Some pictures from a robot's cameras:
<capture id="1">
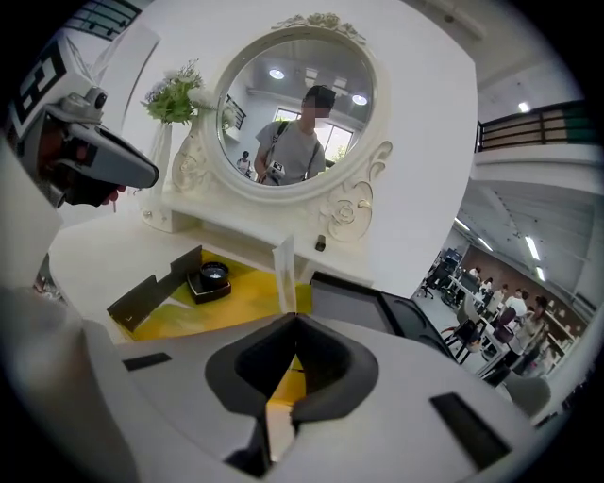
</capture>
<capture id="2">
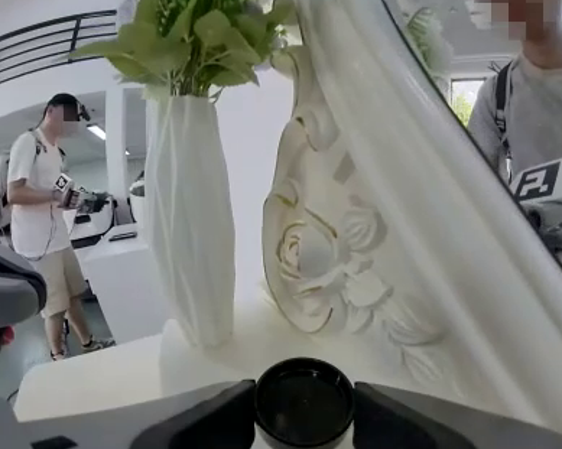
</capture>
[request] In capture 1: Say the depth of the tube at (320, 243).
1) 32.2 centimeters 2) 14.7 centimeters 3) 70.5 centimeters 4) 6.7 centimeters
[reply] 1
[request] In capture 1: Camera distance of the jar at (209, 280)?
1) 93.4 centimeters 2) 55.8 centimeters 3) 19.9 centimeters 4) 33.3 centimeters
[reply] 3
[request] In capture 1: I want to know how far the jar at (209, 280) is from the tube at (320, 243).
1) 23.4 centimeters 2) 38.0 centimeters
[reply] 1
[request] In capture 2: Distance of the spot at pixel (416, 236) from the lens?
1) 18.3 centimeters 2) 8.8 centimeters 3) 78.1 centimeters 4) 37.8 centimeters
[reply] 2
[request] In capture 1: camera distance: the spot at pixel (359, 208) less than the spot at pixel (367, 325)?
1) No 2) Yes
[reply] 1
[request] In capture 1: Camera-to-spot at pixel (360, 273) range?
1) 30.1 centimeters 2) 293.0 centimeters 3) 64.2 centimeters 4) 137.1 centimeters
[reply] 1
